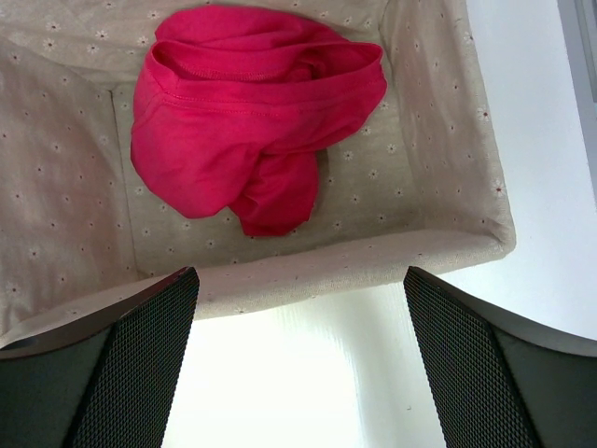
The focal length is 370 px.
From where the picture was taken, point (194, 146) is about 12.9 inches away.
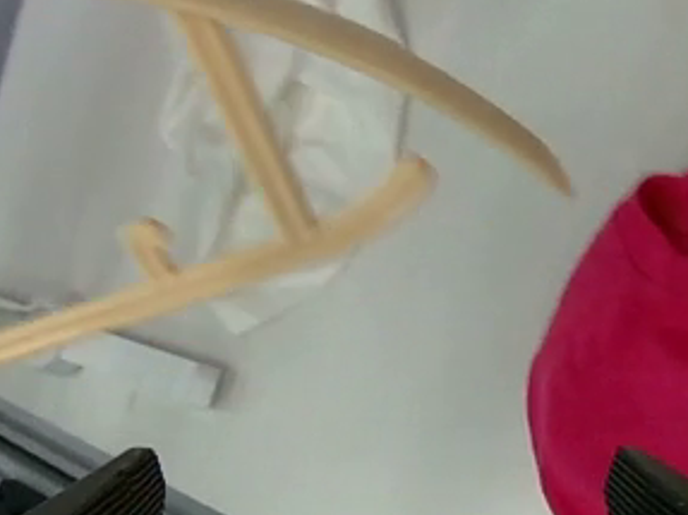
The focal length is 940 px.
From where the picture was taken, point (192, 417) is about 25.2 inches away.
